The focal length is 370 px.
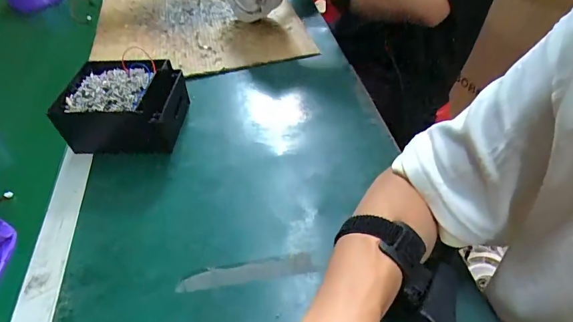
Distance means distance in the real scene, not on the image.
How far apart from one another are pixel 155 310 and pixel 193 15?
2.339 ft

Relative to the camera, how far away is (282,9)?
0.783 meters

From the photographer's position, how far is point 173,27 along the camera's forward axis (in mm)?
829

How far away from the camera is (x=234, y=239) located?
40.6 cm

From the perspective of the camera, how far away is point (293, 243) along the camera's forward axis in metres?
0.395

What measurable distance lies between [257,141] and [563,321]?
1.252 feet

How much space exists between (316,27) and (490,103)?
1.718 feet

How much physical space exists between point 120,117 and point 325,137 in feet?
0.890

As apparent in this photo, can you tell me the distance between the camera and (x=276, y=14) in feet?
2.589

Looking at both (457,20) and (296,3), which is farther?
(296,3)

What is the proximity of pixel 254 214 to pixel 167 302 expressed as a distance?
0.426 feet

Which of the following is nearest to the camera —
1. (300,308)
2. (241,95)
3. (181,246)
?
(300,308)

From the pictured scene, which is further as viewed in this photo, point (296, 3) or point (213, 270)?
point (296, 3)

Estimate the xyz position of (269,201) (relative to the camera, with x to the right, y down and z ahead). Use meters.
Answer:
(-0.020, 0.048, 0.447)

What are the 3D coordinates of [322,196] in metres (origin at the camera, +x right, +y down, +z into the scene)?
(0.043, 0.042, 0.446)

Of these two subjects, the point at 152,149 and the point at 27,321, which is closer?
the point at 27,321

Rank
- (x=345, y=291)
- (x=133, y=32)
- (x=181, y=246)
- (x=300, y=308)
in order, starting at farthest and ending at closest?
(x=133, y=32) > (x=181, y=246) > (x=300, y=308) > (x=345, y=291)

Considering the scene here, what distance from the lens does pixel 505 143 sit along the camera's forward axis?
258 mm

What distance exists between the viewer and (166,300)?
362 mm

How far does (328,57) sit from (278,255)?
0.425 meters

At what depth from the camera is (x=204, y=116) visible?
56.8 cm

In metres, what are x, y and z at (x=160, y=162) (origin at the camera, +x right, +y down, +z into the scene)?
(-0.166, 0.002, 0.495)

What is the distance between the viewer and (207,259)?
39.0 centimetres
